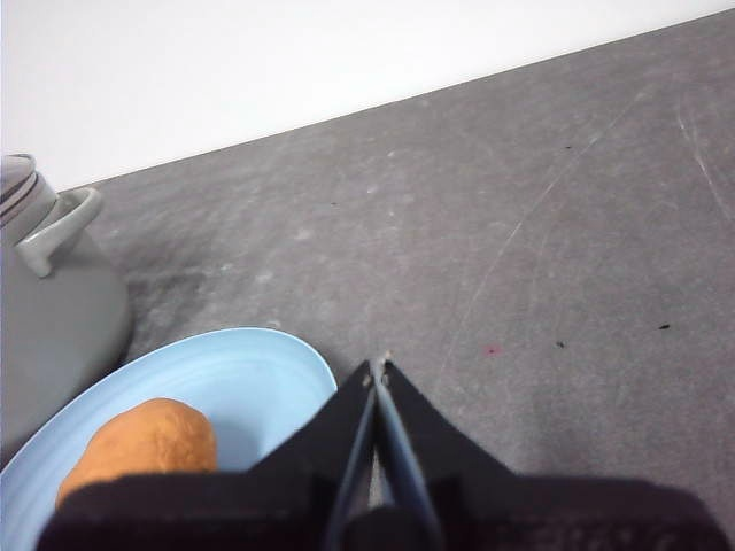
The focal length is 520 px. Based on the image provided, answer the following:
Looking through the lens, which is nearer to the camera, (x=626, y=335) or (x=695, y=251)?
(x=626, y=335)

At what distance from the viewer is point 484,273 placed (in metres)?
0.349

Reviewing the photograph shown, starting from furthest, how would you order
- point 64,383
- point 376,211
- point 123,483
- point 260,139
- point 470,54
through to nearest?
point 260,139 > point 470,54 > point 376,211 > point 64,383 > point 123,483

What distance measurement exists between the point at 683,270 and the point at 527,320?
3.63 inches

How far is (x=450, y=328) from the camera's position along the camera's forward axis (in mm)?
314

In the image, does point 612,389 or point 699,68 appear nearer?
point 612,389

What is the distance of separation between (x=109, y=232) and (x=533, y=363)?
0.542 metres

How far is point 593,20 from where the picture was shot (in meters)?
0.643

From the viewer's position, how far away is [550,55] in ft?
2.212

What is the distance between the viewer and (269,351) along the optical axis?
0.325 meters

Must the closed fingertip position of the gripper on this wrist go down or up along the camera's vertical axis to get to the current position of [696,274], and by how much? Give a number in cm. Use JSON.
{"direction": "up", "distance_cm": 2.5}

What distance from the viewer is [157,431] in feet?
0.771

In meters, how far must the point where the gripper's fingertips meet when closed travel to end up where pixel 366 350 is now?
0.189

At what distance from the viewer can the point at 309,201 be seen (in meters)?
0.533

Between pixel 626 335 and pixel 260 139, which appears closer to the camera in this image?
pixel 626 335

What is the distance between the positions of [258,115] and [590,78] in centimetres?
44.6

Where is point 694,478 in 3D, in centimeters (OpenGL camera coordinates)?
(12.5, -8.1, -20.5)

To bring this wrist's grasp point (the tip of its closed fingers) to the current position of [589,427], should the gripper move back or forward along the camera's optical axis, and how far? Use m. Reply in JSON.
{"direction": "forward", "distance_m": 0.101}

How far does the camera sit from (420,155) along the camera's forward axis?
0.544m

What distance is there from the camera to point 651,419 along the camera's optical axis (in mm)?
230

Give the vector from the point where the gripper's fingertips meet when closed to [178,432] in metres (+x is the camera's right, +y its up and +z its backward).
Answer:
(-0.091, -0.047, -0.105)

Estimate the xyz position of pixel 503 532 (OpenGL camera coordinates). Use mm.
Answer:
(13, -26, -53)

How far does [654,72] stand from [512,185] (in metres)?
0.236

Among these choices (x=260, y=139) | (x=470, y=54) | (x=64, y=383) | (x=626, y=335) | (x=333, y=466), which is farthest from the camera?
(x=260, y=139)

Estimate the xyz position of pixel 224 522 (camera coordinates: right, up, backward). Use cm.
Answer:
(-1.5, -2.5, -5.2)

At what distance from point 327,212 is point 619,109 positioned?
291 millimetres

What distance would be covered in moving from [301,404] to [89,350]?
0.153m
